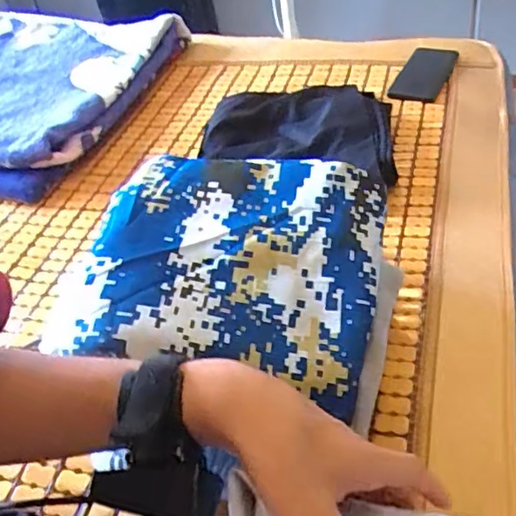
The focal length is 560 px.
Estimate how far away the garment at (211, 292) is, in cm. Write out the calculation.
Endpoints: (66, 275), (367, 345)
Real size ≈ 25.4 cm
Size in pixels = √((367 - 66)² + (345 - 275)²) = 309 px
Distance = focal length × real size / size in pixels = 560 × 25.4 / 309 = 46.0 cm
